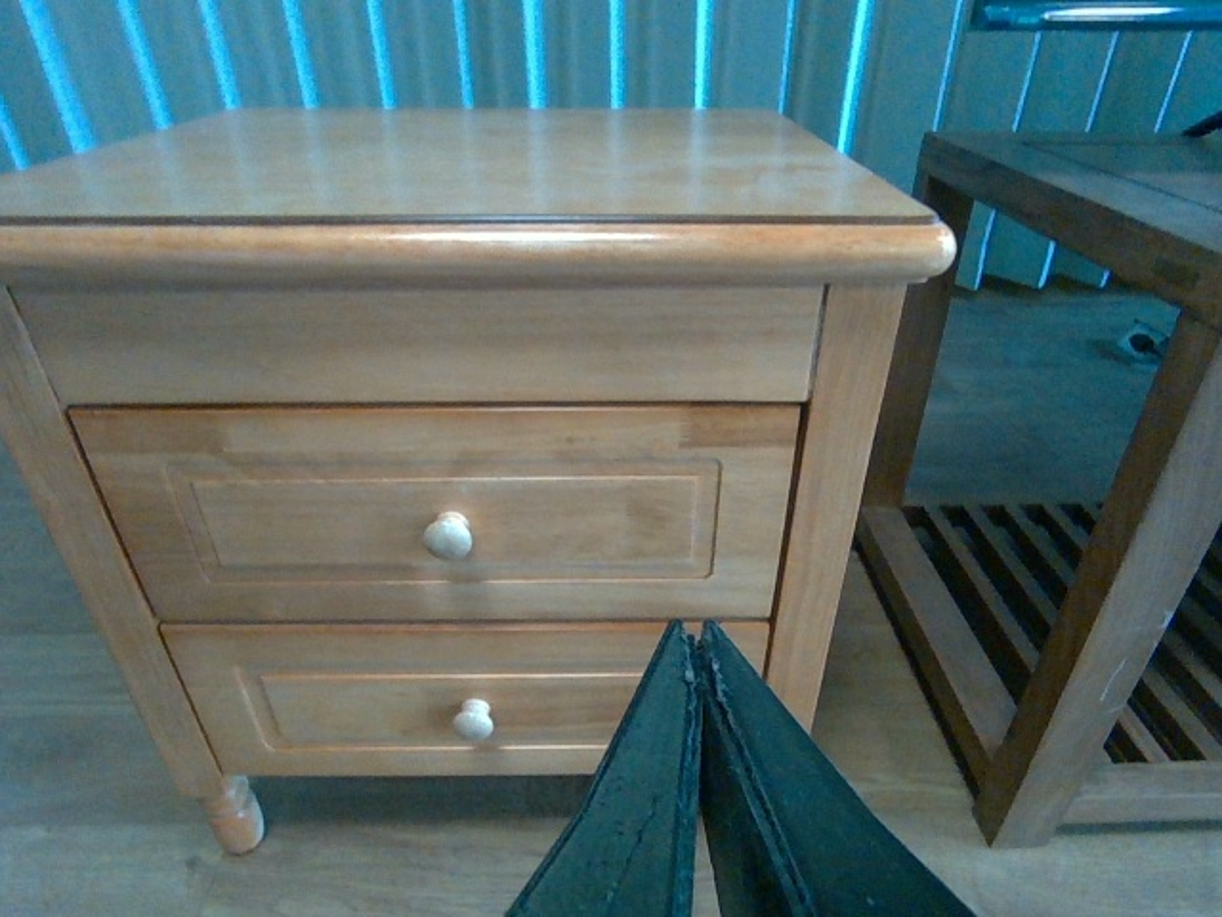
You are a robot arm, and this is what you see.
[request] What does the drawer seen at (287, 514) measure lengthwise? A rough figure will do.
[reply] ~14 inches
